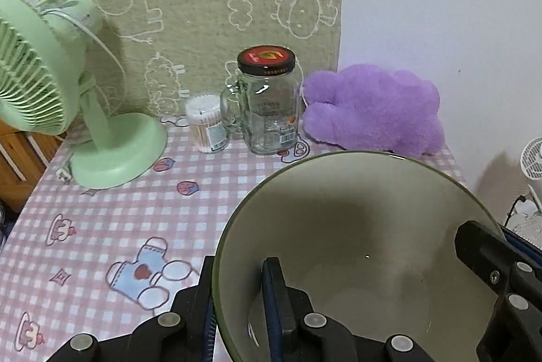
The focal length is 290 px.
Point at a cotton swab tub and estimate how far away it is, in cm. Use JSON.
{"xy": [207, 125], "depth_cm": 38.6}
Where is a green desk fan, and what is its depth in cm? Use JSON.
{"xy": [49, 87], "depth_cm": 22.9}
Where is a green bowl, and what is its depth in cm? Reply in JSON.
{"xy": [354, 266], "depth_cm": 14.4}
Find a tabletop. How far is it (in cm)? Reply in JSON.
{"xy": [124, 219], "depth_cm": 35.6}
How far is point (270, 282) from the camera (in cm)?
9.9
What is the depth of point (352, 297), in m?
0.138
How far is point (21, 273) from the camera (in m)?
0.305
